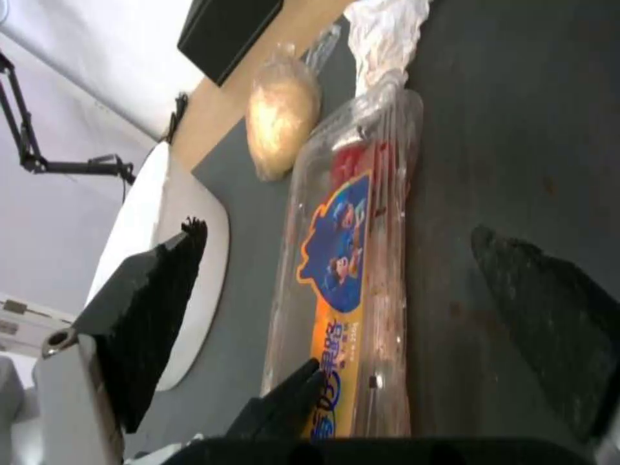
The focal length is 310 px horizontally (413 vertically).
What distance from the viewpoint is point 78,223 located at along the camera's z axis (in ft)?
3.543

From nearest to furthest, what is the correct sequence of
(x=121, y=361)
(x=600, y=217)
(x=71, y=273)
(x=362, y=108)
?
(x=121, y=361) → (x=600, y=217) → (x=362, y=108) → (x=71, y=273)

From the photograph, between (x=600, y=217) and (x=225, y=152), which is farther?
(x=225, y=152)

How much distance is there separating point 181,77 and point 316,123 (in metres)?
0.643

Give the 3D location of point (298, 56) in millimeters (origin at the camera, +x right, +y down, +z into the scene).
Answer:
(-15, -168, 406)

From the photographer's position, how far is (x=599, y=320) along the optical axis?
7.0 cm

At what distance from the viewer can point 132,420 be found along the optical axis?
0.076 meters

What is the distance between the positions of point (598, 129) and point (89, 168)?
962 mm

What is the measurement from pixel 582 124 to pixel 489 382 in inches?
3.95

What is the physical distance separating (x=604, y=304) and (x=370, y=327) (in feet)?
0.301

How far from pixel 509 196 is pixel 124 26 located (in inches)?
33.54

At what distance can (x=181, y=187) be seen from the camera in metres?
0.328

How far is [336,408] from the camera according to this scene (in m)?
0.150

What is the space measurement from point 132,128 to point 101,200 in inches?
14.11

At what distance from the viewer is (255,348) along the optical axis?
28.0cm

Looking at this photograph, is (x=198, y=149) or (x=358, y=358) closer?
(x=358, y=358)

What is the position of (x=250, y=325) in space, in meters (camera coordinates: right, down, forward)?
(-0.057, 0.068, 0.296)

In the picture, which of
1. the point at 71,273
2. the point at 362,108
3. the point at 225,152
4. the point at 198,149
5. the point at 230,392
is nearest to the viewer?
the point at 362,108

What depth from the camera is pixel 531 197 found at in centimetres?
15.3

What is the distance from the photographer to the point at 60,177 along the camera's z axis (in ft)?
3.508

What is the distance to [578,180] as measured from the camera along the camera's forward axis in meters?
0.141

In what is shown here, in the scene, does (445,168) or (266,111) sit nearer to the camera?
(445,168)

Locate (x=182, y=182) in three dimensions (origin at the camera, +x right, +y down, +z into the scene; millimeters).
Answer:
(-135, -37, 331)
